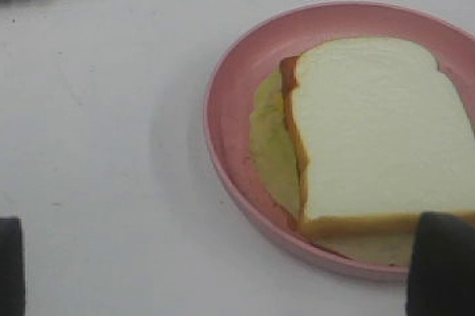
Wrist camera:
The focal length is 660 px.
Left or right of the gripper: the sandwich near (x=391, y=130)?
Measured against the claw, the sandwich near (x=391, y=130) lies right.
Left or right of the gripper: the pink plate near (x=236, y=82)?
Measured against the claw, the pink plate near (x=236, y=82) lies right.
Still short of the pink plate near (x=236, y=82) after the jaws advance 70 cm straight ahead? Return a boolean.
false
what depth is the sandwich near (x=391, y=130) at
(Unit: cm)
Seen from the camera, the sandwich near (x=391, y=130) lies at a depth of 38.1 cm.
